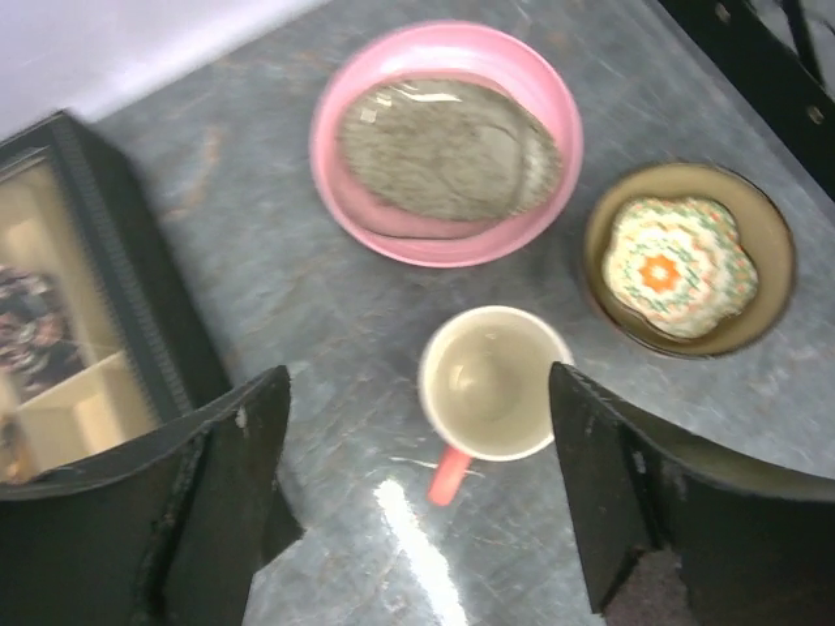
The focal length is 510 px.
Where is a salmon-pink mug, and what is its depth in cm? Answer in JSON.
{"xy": [495, 386], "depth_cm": 31.6}
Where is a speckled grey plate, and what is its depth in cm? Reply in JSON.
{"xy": [450, 150], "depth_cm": 39.8}
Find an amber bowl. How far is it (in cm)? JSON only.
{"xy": [775, 265], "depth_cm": 31.5}
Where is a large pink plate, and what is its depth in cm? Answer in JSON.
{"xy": [442, 47], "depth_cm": 40.6}
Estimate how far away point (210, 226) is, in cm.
41.2
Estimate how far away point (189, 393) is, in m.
0.315
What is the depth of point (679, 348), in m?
0.312
